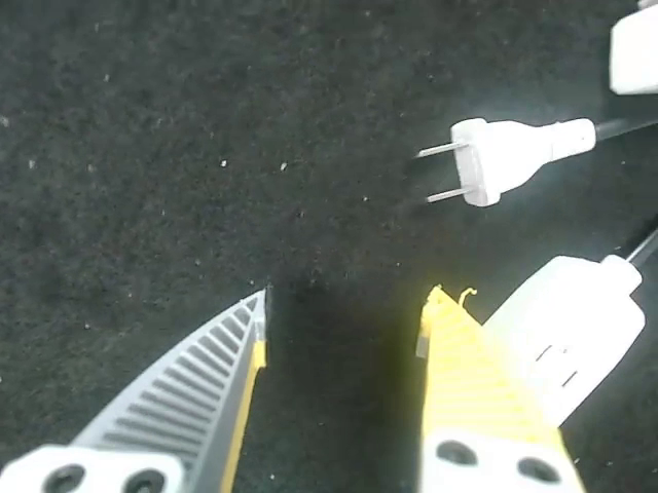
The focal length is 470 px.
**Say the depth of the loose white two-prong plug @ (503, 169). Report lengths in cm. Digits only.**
12.8

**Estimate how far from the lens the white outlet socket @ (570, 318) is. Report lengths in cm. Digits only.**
13.1

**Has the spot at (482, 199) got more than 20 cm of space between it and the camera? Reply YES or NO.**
NO

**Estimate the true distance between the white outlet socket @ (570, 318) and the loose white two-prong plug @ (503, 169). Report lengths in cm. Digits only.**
4.6

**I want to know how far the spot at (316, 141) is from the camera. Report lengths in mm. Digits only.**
134

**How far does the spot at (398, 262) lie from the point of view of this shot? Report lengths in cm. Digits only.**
14.1

